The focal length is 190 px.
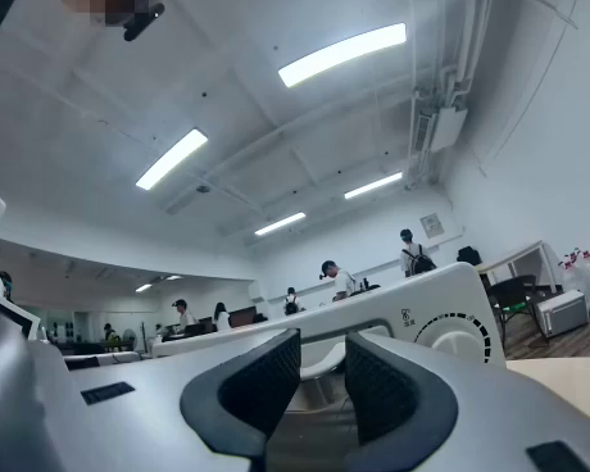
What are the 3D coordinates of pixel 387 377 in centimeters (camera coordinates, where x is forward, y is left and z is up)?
(6.0, -3.4, -5.6)

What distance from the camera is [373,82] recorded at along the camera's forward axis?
80.39 inches

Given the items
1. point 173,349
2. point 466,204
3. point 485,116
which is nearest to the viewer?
point 173,349

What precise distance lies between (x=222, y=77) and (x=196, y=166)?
149.5 cm

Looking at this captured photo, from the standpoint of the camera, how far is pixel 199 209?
3.923 m

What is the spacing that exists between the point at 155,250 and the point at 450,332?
12.936 ft

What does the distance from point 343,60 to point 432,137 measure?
2.154 m

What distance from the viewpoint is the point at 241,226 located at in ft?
15.749

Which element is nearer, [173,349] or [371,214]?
[173,349]

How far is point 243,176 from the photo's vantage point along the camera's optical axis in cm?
341.4

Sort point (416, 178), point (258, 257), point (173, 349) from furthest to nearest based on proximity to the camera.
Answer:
point (258, 257)
point (416, 178)
point (173, 349)

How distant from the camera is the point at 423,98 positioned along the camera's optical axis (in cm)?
195.9

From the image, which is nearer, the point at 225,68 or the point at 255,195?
the point at 225,68

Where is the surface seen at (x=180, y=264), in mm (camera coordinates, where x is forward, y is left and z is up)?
(3471, 2177, -534)

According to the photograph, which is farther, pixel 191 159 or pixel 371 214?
pixel 371 214

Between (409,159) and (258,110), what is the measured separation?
2.831m

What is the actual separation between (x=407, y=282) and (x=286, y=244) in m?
5.044

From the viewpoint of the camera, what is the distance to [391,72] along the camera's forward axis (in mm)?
1884

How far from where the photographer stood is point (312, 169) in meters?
3.611

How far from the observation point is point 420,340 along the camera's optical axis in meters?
0.100

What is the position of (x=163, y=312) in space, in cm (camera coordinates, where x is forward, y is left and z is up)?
(474.5, 365.8, -205.1)

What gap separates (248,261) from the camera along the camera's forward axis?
5246 mm

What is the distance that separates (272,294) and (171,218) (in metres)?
2.997
